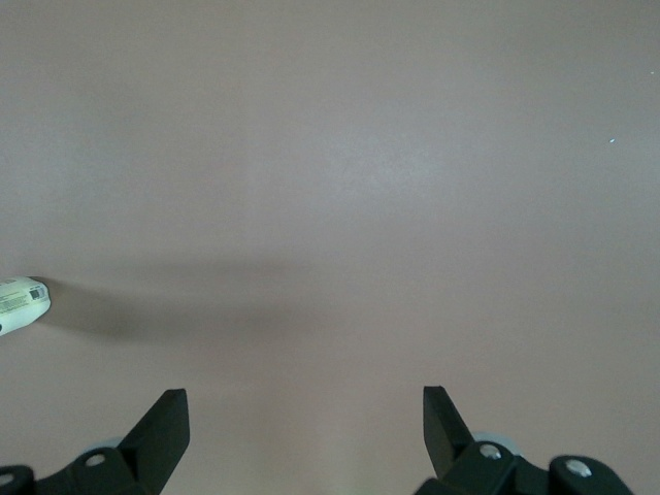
Prompt: Along the viewing direction, how far away is the can at (21, 306)? Tell me briefly.
Response: I'd say 54.3cm.

Prompt: Work out how far the point at (330, 220) is from the camera's viewpoint. Tell me briefly.
Response: Maybe 63.4cm.

Prompt: camera to the point at (305, 172) distance pls
Tell me briefly.
Response: Approximately 62.4cm.

Prompt: Please report the distance between the lens and the point at (260, 321). Tell me briefly.
Response: Roughly 64.8cm.

Prompt: Could you estimate how far the point at (193, 50) is from the camera? Tell me briefly.
Response: Somewhere near 59.7cm.

Prompt: Please report the distance between the lens and the point at (333, 440). Tell me briefly.
Response: Somewhere near 67.7cm.

Prompt: What distance separates the point at (137, 225) from the camera? Tell me briefly.
Response: It's about 62.3cm away.

